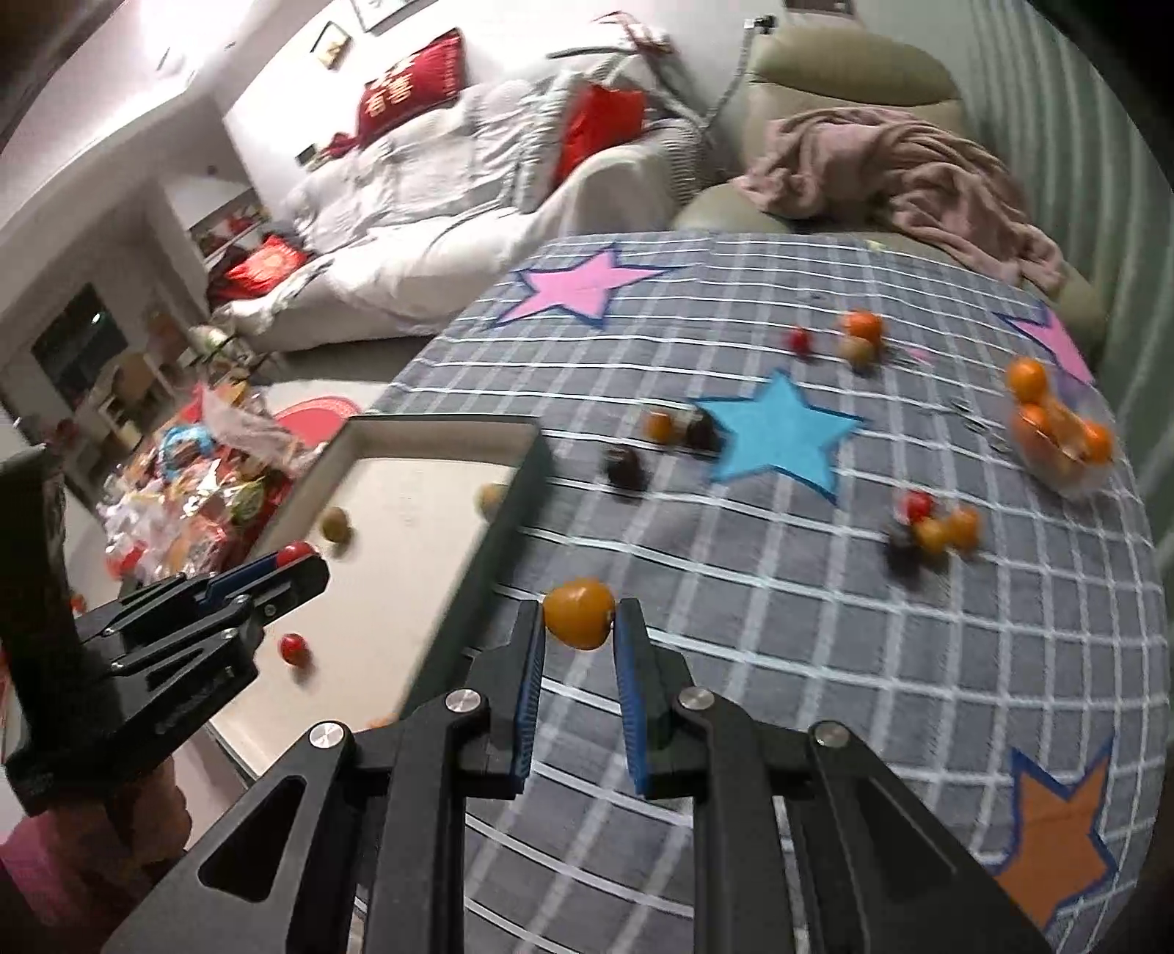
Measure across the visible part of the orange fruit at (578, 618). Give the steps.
Actual span: about 2.0 cm
Opposite edges: (578, 578), (578, 649)
Apparent span = 649 - 578 = 71 px
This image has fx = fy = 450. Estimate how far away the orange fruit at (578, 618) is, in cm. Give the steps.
Depth = focal length * actual span / apparent span = 450 * 2.0 / 71 = 12.7 cm
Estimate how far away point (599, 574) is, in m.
0.252
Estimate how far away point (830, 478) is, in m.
0.251
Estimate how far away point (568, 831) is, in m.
0.170
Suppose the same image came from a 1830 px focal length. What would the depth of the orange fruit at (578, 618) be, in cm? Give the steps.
Depth = focal length * actual span / apparent span = 1830 * 2.0 / 71 = 51.5 cm
